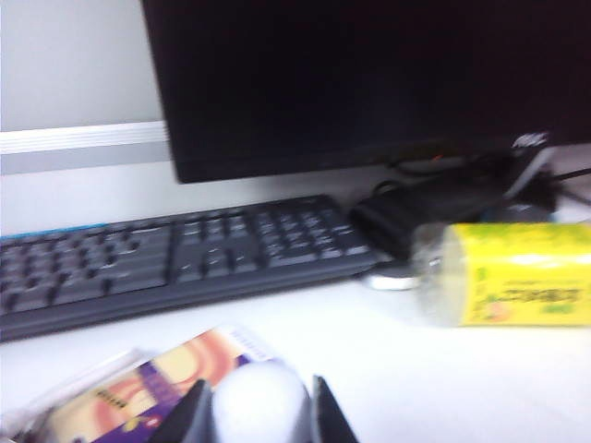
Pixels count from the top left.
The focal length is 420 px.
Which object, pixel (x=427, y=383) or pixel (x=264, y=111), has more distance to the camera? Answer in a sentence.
Between pixel (x=427, y=383) and pixel (x=264, y=111), the more distant from the lens is pixel (x=264, y=111).
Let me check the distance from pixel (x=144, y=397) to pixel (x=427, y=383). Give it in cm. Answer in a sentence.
Measured point to point, pixel (x=144, y=397) and pixel (x=427, y=383) are 14.9 centimeters apart.
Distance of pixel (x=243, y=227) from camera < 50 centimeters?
Yes
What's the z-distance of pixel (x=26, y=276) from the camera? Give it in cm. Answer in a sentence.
Seen from the camera, pixel (x=26, y=276) lies at a depth of 30.1 centimeters.
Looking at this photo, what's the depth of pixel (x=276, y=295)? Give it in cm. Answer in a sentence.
From where the picture was taken, pixel (x=276, y=295) is about 30.6 centimeters away.
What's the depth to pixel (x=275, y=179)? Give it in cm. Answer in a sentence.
The distance from the camera to pixel (x=275, y=179) is 41.5 centimeters.
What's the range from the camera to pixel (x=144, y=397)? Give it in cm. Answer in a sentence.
Relative to the camera, pixel (x=144, y=397) sits at a depth of 21.9 centimeters.
